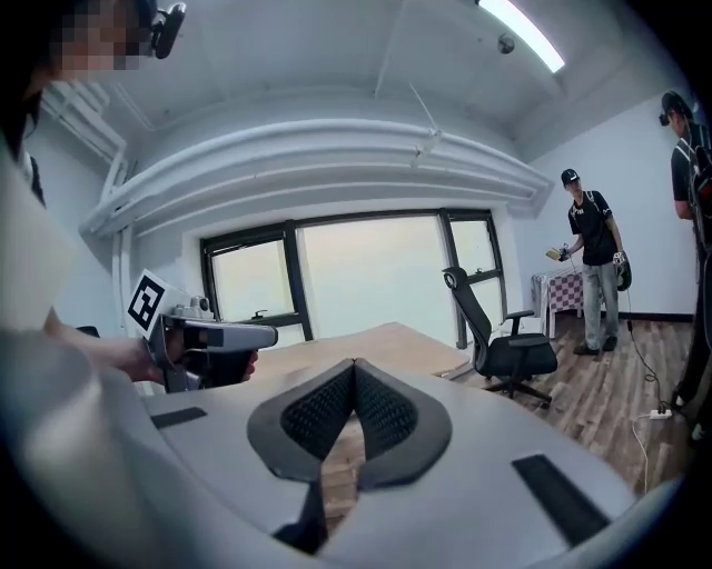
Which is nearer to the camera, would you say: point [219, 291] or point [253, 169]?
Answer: Point [253, 169]
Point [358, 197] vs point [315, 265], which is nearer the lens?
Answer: Point [358, 197]
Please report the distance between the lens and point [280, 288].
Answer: Approximately 1.42 m
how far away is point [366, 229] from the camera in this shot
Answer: Approximately 1.59 m
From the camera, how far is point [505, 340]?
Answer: Approximately 0.98 m
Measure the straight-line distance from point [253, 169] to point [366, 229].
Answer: Approximately 1.08 m
